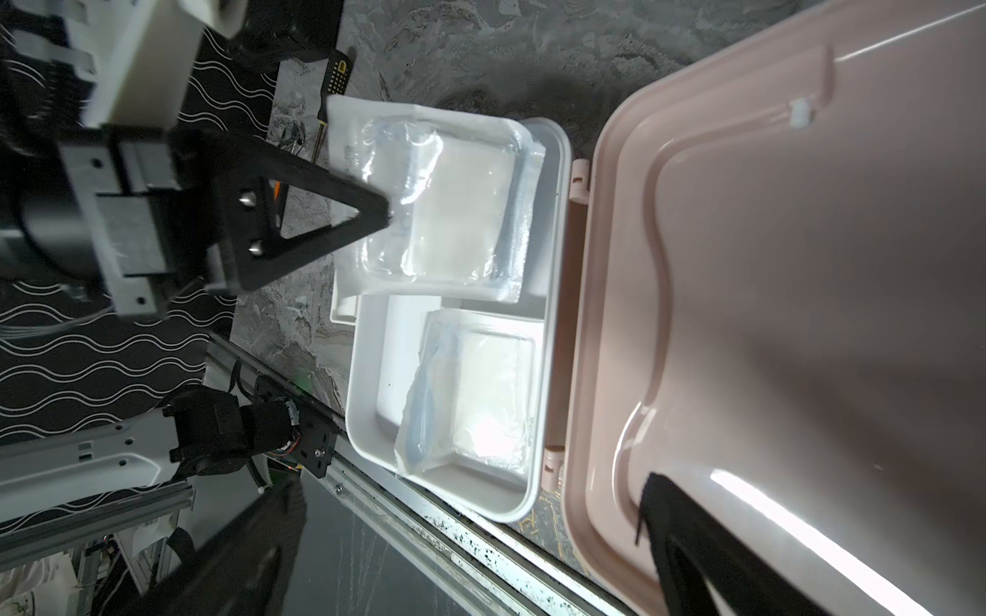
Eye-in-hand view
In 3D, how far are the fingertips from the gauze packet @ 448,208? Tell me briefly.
approx 14.2 cm
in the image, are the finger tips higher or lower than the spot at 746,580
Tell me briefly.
In the image, the finger tips appear higher than the spot at 746,580.
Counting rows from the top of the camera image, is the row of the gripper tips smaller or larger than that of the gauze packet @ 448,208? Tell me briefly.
The row number is larger for the gripper tips.
